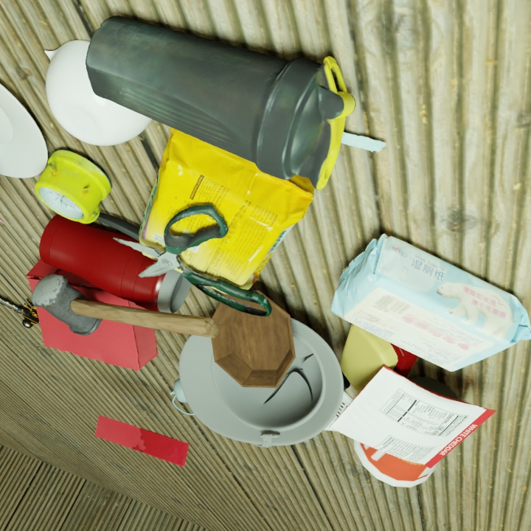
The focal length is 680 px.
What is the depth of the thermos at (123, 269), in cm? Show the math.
Edges: (42, 233), (188, 291)
True size across the line of sight ≈ 21.1 cm
Size in the image = √((188 - 42)² + (291 - 233)²) = 157 px
Depth = focal length × true size / size in the image = 680 × 21.1 / 157 = 91.4 cm
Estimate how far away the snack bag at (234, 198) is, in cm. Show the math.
Edges: (161, 159), (305, 215)
True size across the line of sight ≈ 16.7 cm
Size in the image = √((305 - 161)² + (215 - 159)²) = 155 px
Depth = focal length × true size / size in the image = 680 × 16.7 / 155 = 73.3 cm
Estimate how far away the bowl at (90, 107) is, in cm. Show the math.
Edges: (44, 50), (119, 144)
True size across the line of sight ≈ 12.0 cm
Size in the image = √((119 - 44)² + (144 - 50)²) = 120 px
Depth = focal length × true size / size in the image = 680 × 12.0 / 120 = 68.0 cm
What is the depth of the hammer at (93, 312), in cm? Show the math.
Edges: (35, 286), (214, 337)
True size across the line of sight ≈ 23.9 cm
Size in the image = √((214 - 35)² + (337 - 286)²) = 186 px
Depth = focal length × true size / size in the image = 680 × 23.9 / 186 = 87.4 cm
